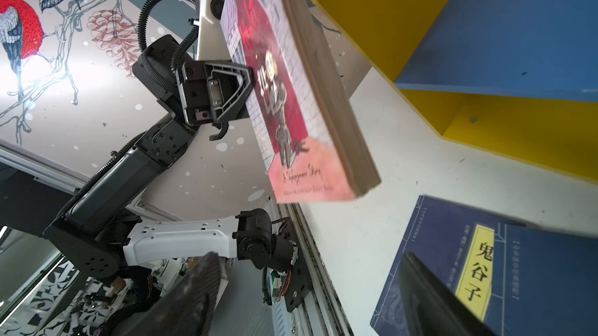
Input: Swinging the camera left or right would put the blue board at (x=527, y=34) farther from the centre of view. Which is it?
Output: left
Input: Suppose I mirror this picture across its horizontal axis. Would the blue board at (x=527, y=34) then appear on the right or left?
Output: right
